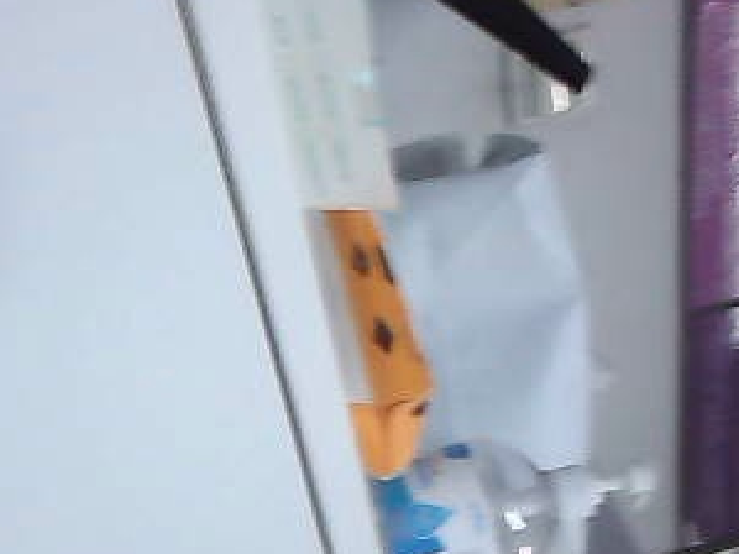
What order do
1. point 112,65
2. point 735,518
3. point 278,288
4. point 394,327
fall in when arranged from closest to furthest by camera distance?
point 112,65 → point 278,288 → point 394,327 → point 735,518

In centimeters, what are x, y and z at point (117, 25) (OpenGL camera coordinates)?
(-6.8, 6.8, -31.0)

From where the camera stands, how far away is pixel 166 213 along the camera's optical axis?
0.340m

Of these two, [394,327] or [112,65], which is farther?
[394,327]

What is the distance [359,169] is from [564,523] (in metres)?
0.267

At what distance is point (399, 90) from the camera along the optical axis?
1.079m

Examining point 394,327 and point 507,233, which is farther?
point 507,233

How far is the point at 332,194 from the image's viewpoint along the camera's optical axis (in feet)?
1.511

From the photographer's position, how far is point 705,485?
1.409m

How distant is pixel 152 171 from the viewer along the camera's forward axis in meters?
0.332

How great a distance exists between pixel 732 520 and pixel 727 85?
0.611 metres

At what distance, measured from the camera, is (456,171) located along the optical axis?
0.749m

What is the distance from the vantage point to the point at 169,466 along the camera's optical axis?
1.267 ft

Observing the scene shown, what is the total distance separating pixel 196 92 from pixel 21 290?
82mm

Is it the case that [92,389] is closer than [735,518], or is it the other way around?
[92,389]

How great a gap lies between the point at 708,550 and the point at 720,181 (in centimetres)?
54.6

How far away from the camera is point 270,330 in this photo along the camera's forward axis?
372mm

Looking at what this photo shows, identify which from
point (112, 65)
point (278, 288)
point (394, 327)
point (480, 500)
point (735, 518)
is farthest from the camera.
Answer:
point (735, 518)

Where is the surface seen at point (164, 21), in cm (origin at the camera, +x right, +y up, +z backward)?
(-5.6, 6.9, -31.2)

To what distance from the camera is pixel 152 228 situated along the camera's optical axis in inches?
13.44

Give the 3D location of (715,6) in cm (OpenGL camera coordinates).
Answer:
(32.4, 25.2, -108.4)

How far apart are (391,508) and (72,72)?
32.8 cm

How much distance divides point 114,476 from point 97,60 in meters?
0.147
